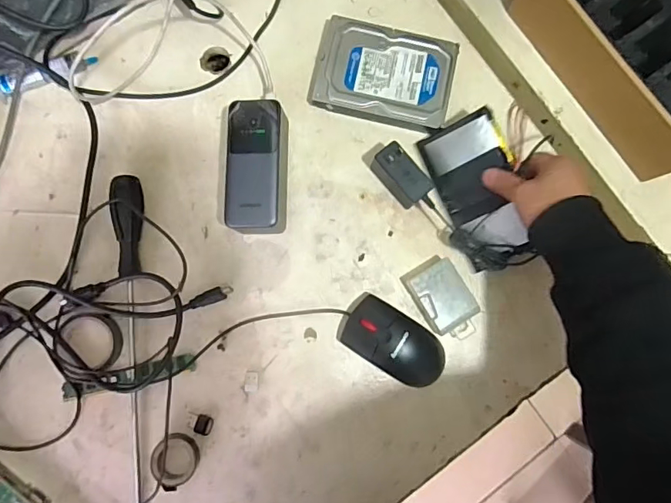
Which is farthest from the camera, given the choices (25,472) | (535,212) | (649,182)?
(649,182)

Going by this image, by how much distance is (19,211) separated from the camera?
1.660 feet

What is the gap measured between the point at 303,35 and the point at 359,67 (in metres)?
0.078

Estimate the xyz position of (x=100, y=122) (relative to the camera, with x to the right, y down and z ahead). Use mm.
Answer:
(-246, -135, 508)

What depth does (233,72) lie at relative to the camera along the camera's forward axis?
1.746ft

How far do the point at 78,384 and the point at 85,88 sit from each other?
0.303m

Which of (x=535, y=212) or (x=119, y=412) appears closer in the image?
(x=535, y=212)

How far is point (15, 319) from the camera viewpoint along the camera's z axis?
485 millimetres

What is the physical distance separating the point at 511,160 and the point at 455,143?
5.9 centimetres

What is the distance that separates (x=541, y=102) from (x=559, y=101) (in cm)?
1.9

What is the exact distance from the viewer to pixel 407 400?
1.704ft

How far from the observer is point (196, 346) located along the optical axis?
1.656 feet

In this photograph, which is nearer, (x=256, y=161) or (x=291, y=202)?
(x=256, y=161)

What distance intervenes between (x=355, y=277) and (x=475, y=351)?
0.150 m

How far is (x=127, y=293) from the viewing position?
495 millimetres

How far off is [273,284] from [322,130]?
17.6 centimetres

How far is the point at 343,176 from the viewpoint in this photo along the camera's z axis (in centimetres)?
53.4

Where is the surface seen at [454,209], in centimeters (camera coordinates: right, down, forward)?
(12.8, -4.5, 52.7)

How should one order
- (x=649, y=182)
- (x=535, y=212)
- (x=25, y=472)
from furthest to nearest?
(x=649, y=182), (x=25, y=472), (x=535, y=212)

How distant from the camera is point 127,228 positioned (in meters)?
0.490

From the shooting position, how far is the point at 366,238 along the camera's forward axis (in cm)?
52.8

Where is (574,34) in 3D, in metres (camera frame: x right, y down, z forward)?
(0.244, -0.223, 0.499)
